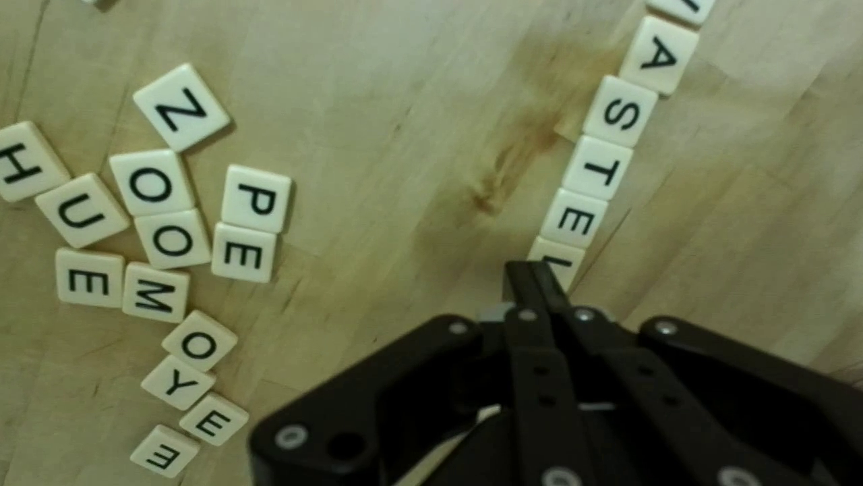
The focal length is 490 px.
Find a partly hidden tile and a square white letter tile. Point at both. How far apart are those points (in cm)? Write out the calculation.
Partly hidden tile: pixel (34, 173), depth ~ 14.2 cm
Square white letter tile: pixel (151, 177), depth ~ 14.6 cm
Difference across the image ~ 3.1 cm
Depth difference = 14.6 - 14.2 = 0.4 cm
Straight-line distance = sqrt(difference across the image**2 + depth difference**2) = sqrt(3.1**2 + 0.4**2) = 3.1 cm
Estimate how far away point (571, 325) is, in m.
0.123
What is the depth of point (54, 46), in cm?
13.3
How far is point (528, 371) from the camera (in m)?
0.097
